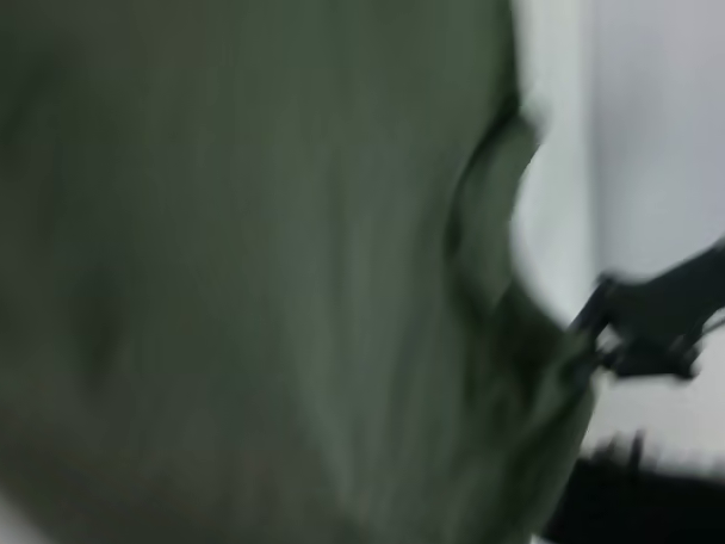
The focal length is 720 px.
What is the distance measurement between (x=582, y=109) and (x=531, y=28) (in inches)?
7.88

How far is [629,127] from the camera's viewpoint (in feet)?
2.618

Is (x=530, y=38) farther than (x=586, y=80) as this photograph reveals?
No

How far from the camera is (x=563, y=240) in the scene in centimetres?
72.0

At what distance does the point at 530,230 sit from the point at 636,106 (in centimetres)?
27.1

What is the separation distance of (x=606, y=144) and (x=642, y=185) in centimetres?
5.9

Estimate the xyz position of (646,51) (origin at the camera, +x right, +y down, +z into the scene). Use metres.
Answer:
(0.298, -0.231, 0.777)

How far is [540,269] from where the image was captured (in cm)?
63.2

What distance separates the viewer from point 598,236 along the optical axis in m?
0.836

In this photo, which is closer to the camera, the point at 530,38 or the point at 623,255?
the point at 530,38

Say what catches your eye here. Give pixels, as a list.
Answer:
- shirt [241, 279]

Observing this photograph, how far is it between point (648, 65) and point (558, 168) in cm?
17.4

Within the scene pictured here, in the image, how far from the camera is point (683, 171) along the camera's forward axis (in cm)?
78.2

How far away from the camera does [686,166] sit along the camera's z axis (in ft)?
2.557

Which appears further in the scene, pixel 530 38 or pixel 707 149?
pixel 707 149

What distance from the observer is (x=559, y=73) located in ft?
2.384

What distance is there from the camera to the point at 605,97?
2.635ft

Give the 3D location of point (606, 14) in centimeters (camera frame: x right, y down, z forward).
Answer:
(25.9, -27.4, 79.0)
